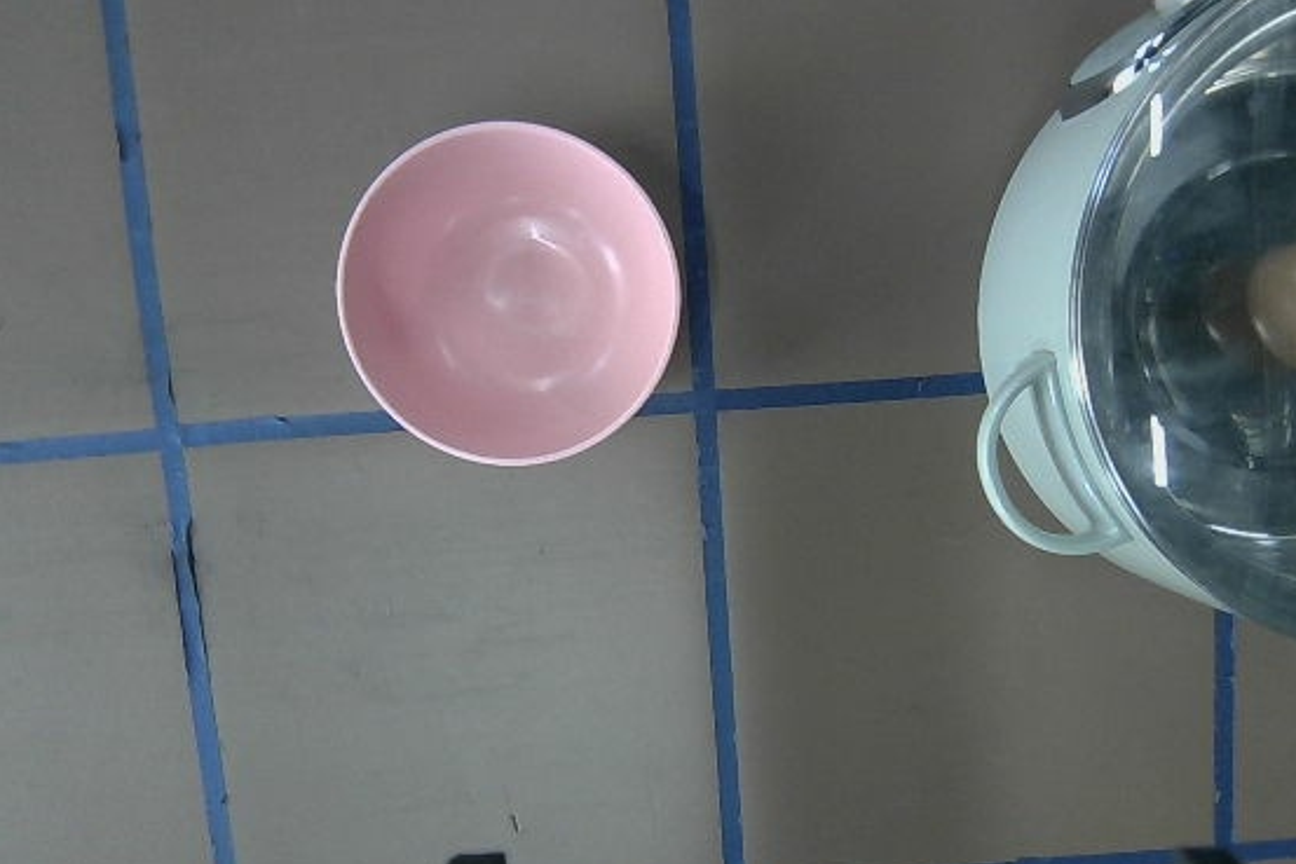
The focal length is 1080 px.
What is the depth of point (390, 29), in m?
0.463
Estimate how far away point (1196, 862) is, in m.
0.139
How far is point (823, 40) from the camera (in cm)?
47.1
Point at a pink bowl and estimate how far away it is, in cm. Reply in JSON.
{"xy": [505, 268], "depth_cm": 46.8}
